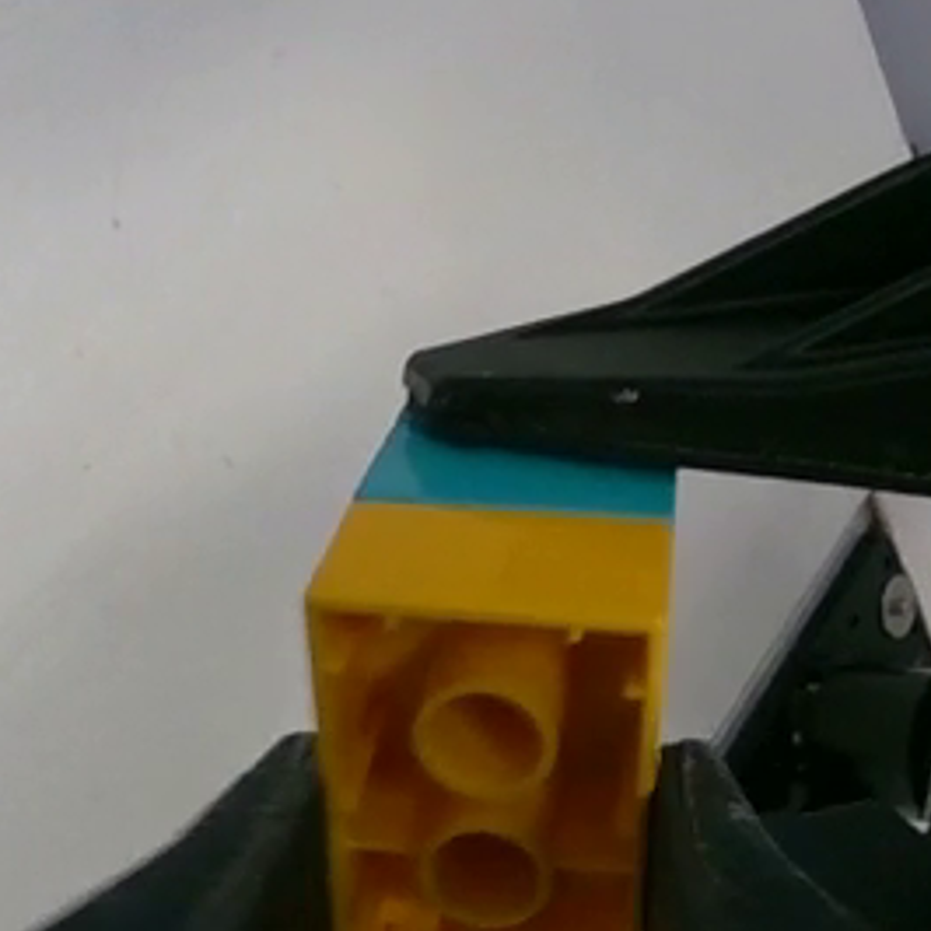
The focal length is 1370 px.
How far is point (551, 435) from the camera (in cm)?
13.7
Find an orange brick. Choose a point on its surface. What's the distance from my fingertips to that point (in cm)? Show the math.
Where the fingertips would meet: pixel (470, 771), depth ≈ 14.9 cm
Orange brick: pixel (484, 631), depth ≈ 12.2 cm
Forward = object depth - fingertip depth = 12.2 - 14.9 = -2.7 cm
Right of the fingertips ≈ 0.2 cm
Down from the fingertips ≈ -1.6 cm
Straight-line distance = √(forward² + right² + down²) = √((-2.7)² + 0.2² + (-1.6)²) = 3.1 cm
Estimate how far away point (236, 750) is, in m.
0.375
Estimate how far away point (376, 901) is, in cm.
13.9
